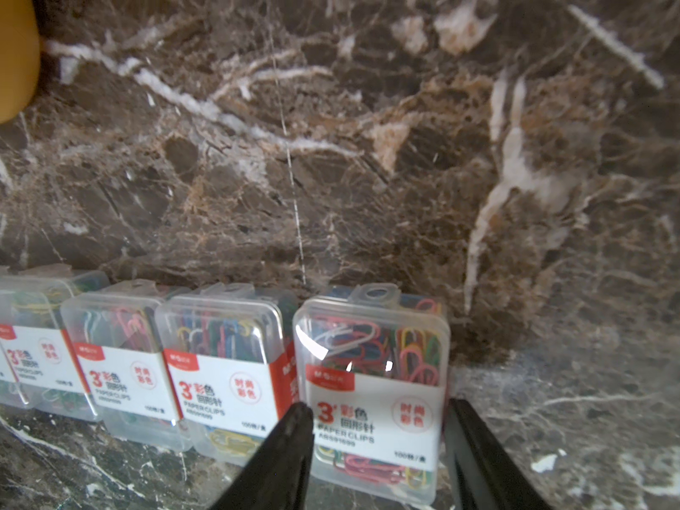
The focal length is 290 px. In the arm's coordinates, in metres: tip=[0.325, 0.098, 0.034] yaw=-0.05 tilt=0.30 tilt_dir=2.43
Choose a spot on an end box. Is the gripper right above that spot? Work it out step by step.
End box: at (372, 375)
Going straight down, the gripper lands at: (380, 416)
Gap right in the image: about -0.003 m
Gap up in the image: about 0.015 m
Image right, in the arm's axes = (cos(yaw), sin(yaw)) = (cos(-0.05), sin(-0.05)) = (0.999, -0.050)
Image up, in the arm's axes = (-sin(yaw), cos(yaw)) = (0.050, 0.999)
Move = gap right * image right + gap up * image up = -0.003 * (0.999, -0.050) + 0.015 * (0.050, 0.999) = (-0.002, 0.015) m
Target = tip + move = (0.325, 0.098) + (-0.002, 0.015) = (0.323, 0.113) m
Distance to move = sqrt((-0.002)^2 + 0.015^2) = 0.015 m
Lined up (within 0.02 m)? 0.015 < 0.02, so yes
